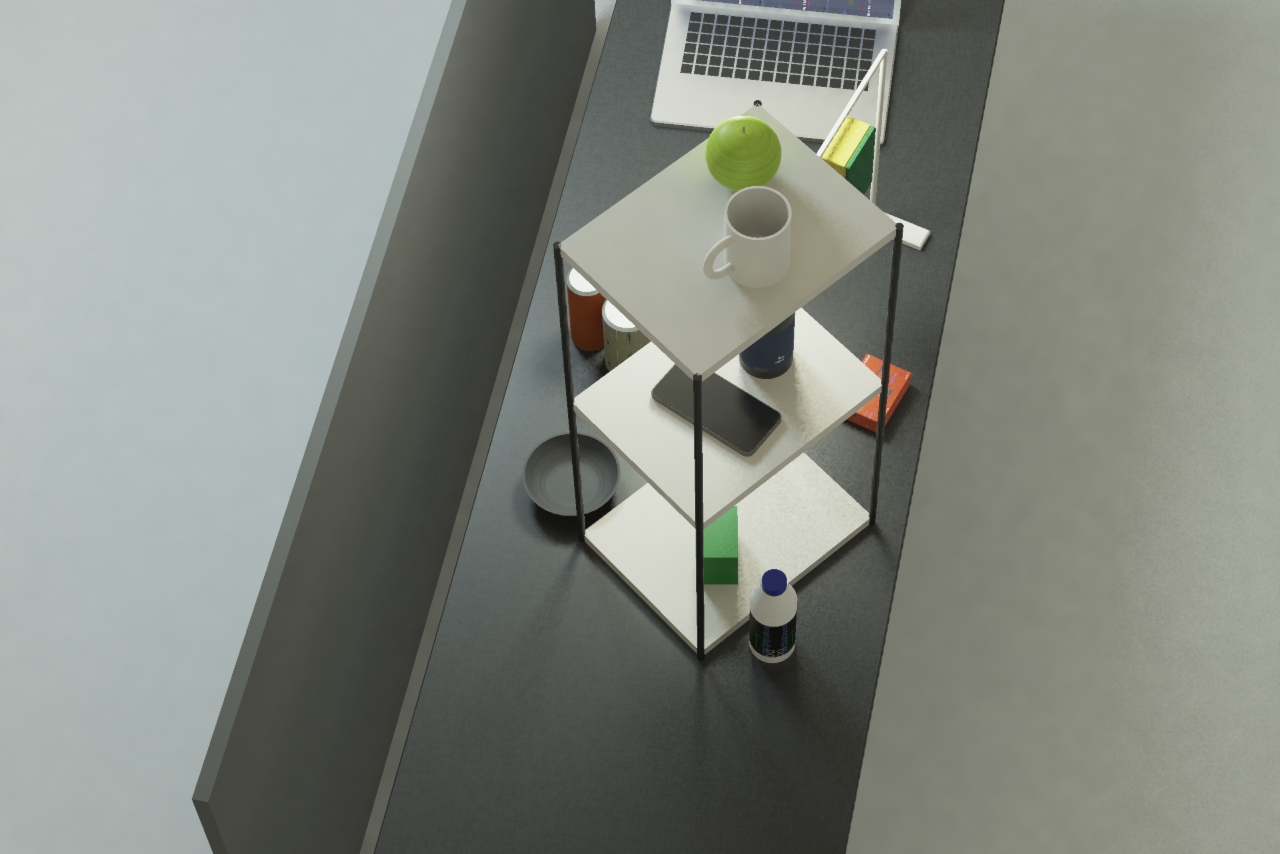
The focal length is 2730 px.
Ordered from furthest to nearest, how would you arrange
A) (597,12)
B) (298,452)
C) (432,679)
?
(597,12) > (298,452) > (432,679)

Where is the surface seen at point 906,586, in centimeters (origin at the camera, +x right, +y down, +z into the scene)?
(41.1, 24.6, 420.8)

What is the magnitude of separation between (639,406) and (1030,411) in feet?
4.482

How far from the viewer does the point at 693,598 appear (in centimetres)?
337.0

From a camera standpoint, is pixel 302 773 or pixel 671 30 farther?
pixel 671 30

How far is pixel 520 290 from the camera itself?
4.514 meters

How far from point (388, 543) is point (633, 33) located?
2.627 feet

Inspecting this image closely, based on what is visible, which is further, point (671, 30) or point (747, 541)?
point (671, 30)

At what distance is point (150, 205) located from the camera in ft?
15.206

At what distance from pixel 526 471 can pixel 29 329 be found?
4.505ft

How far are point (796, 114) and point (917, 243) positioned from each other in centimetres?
27.1

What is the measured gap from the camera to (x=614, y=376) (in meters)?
3.180

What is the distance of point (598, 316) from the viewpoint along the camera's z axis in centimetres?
352.1

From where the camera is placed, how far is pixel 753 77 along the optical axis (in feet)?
12.498

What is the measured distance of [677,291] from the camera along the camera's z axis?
2.869 meters

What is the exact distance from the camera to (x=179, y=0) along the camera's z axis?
487.7 centimetres

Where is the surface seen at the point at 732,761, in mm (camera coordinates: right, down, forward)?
(111, 400, 3268)
